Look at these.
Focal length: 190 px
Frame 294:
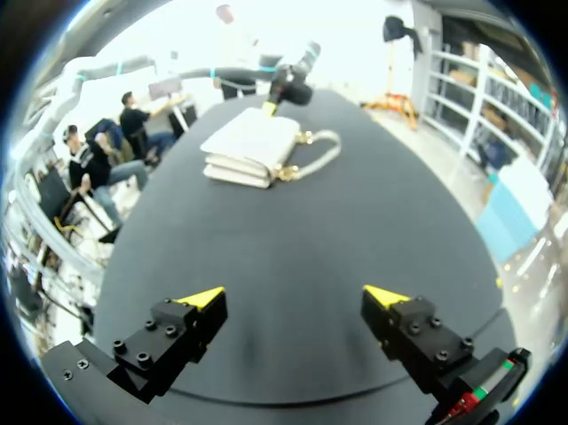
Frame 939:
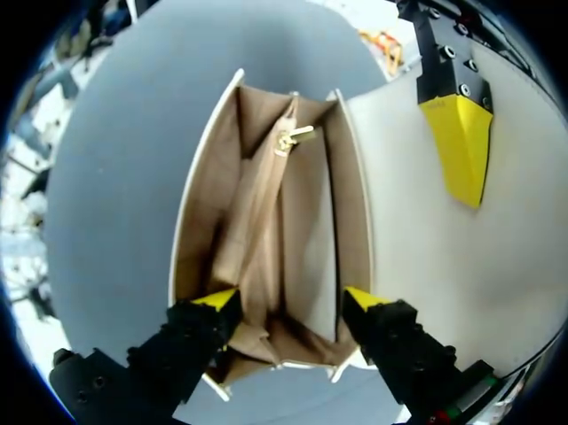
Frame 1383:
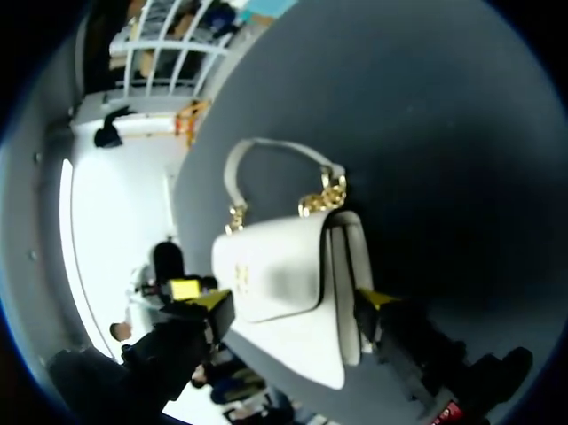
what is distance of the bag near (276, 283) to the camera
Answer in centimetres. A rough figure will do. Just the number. 13
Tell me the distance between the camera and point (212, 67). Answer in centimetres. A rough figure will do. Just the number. 218
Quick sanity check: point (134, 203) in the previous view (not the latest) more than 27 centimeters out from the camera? no
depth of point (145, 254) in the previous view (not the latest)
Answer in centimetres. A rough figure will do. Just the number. 15
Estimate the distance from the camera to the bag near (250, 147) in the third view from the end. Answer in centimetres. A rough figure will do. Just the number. 30
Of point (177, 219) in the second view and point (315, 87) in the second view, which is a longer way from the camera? point (315, 87) in the second view
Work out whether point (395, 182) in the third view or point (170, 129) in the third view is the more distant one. point (170, 129) in the third view
